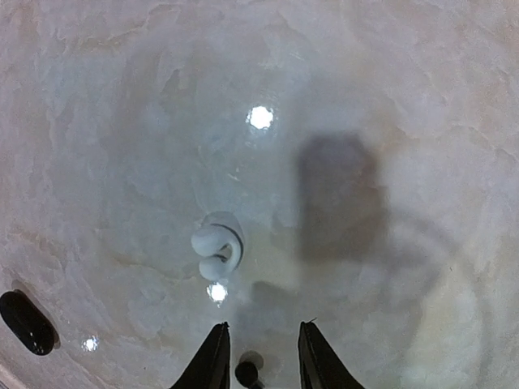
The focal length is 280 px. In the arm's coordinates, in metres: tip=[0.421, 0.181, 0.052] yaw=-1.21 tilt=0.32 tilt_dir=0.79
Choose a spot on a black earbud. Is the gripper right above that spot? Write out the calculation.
Black earbud: at (246, 374)
Going straight down, the gripper lands at: (274, 283)
Gap right in the image ≈ -0.016 m
Gap up in the image ≈ -0.063 m
Image right, in the arm's axes = (cos(yaw), sin(yaw)) = (cos(-1.21), sin(-1.21)) = (0.353, -0.936)
Image up, in the arm's axes = (-sin(yaw), cos(yaw)) = (0.936, 0.353)
Move = gap right × image right + gap up × image up = -0.016 × (0.353, -0.936) + (-0.063) × (0.936, 0.353) = (-0.065, -0.007) m
Goal = tip + move = (0.421, 0.181) + (-0.065, -0.007) = (0.356, 0.174) m
Length of the move = √((-0.065)² + (-0.007)²) = 0.065 m
Lined up (within 0.02 m)? 0.065 ≥ 0.02, so no
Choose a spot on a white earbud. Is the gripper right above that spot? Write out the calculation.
White earbud: at (217, 250)
Going straight down, the gripper lands at: (274, 283)
Gap right in the image ≈ -0.028 m
Gap up in the image ≈ 0.019 m
Image right, in the arm's axes = (cos(yaw), sin(yaw)) = (cos(-1.21), sin(-1.21)) = (0.353, -0.936)
Image up, in the arm's axes = (-sin(yaw), cos(yaw)) = (0.936, 0.353)
Move = gap right × image right + gap up × image up = -0.028 × (0.353, -0.936) + 0.019 × (0.936, 0.353) = (0.008, 0.033) m
Goal = tip + move = (0.421, 0.181) + (0.008, 0.033) = (0.429, 0.214) m
Length of the move = √(0.008² + 0.033²) = 0.034 m
Lined up (within 0.02 m)? 0.034 ≥ 0.02, so no
